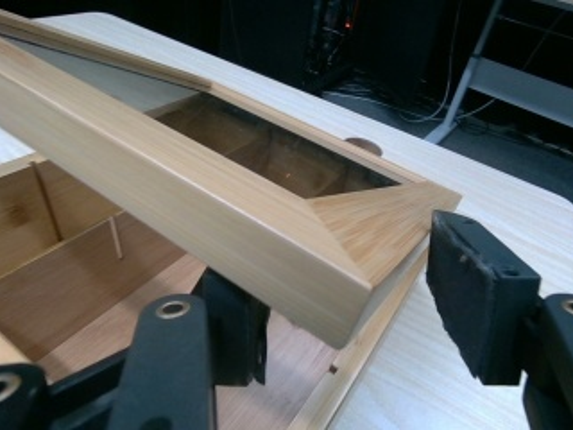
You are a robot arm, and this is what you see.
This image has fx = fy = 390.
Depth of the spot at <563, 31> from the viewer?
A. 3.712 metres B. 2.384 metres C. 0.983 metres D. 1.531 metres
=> D
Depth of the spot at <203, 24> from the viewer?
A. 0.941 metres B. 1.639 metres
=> B
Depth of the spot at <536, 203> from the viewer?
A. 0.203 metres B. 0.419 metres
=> B
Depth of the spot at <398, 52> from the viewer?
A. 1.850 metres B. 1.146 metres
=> A
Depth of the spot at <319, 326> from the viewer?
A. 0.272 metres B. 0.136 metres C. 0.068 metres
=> C
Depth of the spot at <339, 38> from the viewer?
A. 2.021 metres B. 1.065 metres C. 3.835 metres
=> A
